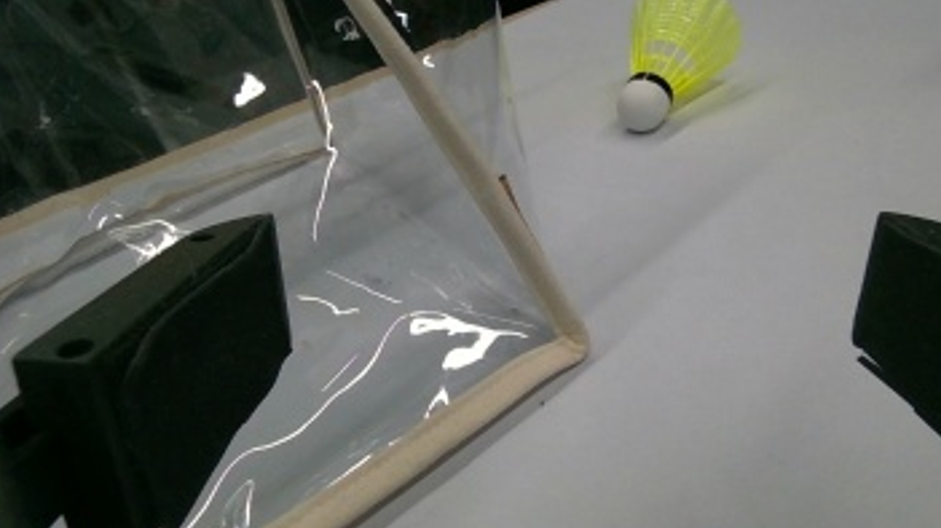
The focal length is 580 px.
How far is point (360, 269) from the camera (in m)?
0.245
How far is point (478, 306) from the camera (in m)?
0.214
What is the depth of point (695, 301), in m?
0.198
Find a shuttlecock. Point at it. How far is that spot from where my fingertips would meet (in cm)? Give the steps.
Where the fingertips would meet: at (580, 272), depth ≈ 11.4 cm
Shuttlecock: at (687, 22), depth ≈ 31.0 cm
Forward = object depth − fingertip depth = 31.0 − 11.4 = 19.6 cm
Right of the fingertips ≈ 7.4 cm
Down from the fingertips ≈ -12.0 cm
Straight-line distance = √(forward² + right² + down²) = √(19.6² + 7.4² + (-12.0)²) = 24.1 cm
